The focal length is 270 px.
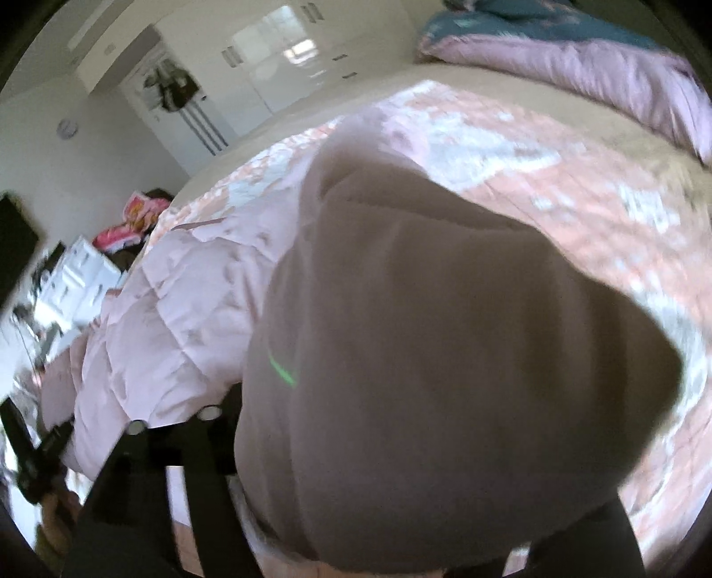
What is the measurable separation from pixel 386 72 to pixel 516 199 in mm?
1149

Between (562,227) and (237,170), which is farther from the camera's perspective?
(237,170)

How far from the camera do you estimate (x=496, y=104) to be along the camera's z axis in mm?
323

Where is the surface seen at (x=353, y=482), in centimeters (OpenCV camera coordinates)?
(0.0, 4.3, 5.0)

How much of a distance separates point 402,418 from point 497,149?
0.303 meters

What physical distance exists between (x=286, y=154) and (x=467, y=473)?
0.638 metres

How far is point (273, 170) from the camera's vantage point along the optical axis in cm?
52.6

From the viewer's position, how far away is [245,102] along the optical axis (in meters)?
1.938

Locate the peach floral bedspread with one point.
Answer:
(579, 187)

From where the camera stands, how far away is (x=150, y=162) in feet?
7.055

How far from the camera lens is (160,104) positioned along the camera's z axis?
6.517ft

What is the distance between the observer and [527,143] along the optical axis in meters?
0.227

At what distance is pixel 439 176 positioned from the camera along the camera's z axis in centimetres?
25.2

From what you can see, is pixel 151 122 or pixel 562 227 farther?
pixel 151 122

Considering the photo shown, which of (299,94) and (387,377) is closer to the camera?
(387,377)

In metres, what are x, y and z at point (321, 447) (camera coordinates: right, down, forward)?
(-0.008, 0.038, 0.058)

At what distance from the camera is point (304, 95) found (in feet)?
6.582

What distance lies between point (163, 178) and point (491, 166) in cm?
332.9
